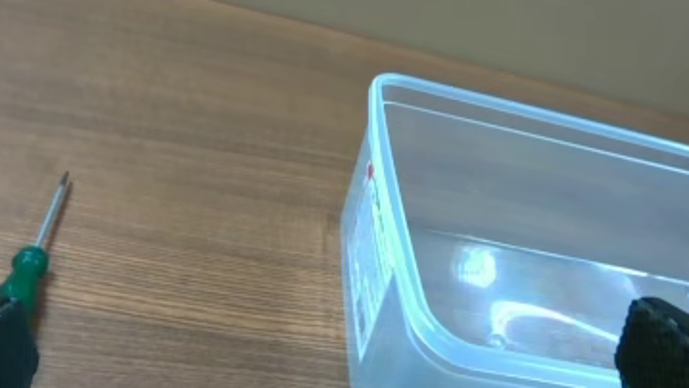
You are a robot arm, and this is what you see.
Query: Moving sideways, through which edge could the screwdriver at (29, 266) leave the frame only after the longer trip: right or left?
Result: right
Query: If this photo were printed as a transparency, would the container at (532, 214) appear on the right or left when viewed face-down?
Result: left
